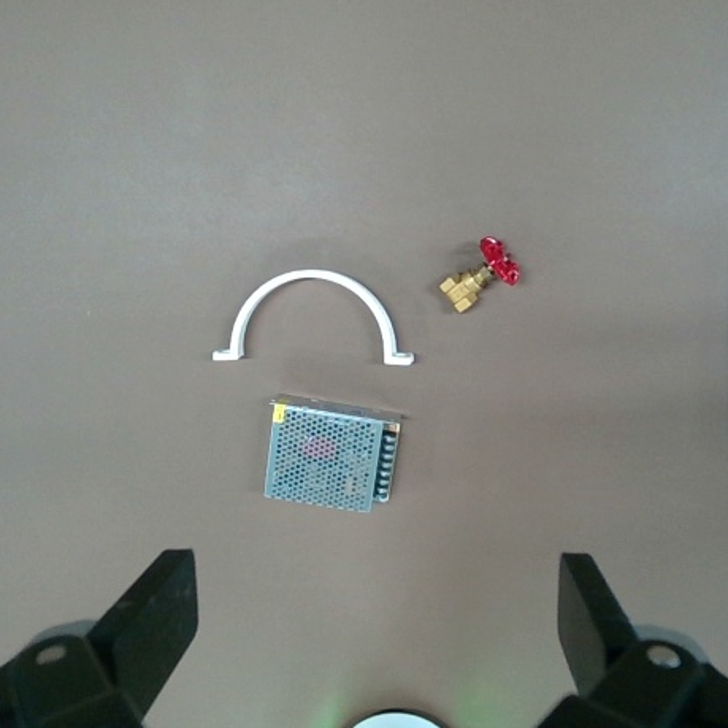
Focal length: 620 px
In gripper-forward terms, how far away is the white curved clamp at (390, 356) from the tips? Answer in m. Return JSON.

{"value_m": 0.446}

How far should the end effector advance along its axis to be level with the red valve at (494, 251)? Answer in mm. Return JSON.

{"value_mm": 421}

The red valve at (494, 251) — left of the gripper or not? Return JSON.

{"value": false}

